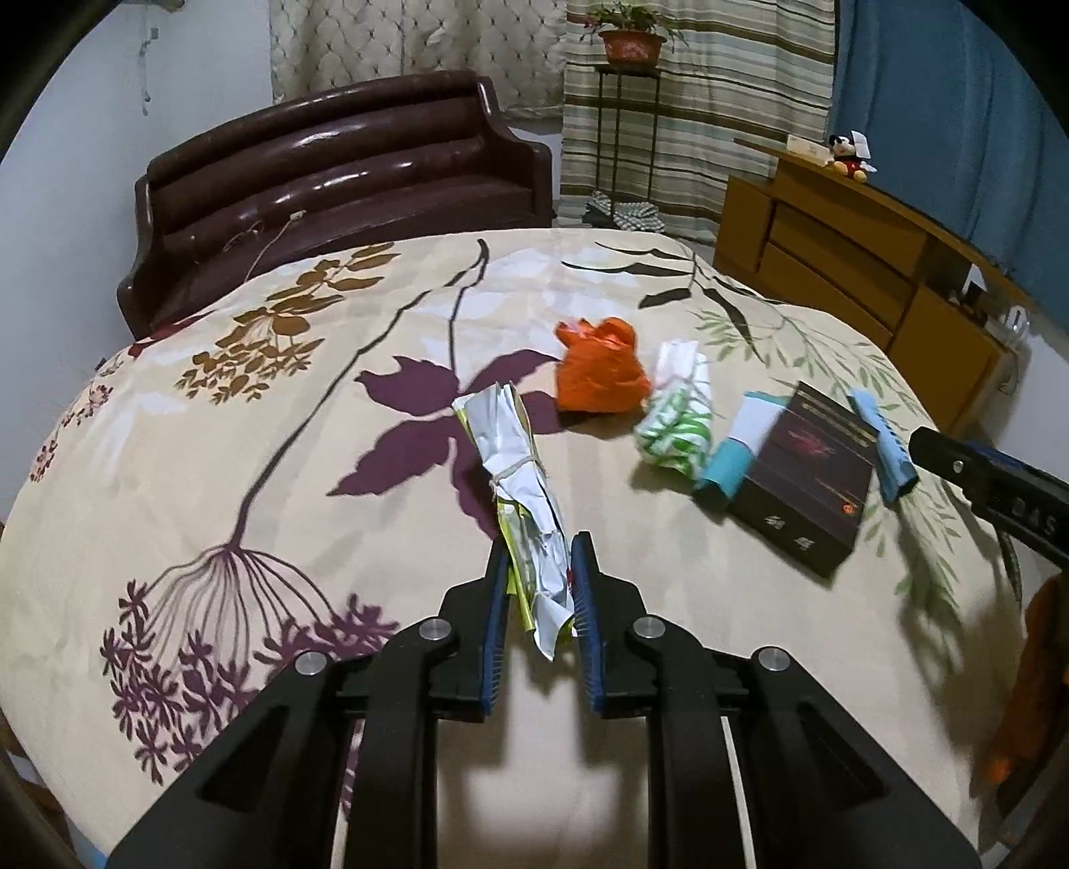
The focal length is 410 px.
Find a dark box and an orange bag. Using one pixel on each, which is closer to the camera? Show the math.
Dark box: pixel (808, 468), depth ≈ 14.3 cm
Orange bag: pixel (602, 368), depth ≈ 16.7 cm
Depths: 14.3 < 16.7
Answer: dark box
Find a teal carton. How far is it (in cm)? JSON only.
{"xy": [728, 454], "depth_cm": 15.6}
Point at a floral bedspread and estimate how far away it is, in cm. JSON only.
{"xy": [267, 413], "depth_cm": 19.2}
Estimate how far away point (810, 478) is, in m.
0.14
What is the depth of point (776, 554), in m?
0.14
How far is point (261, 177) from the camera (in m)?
1.23
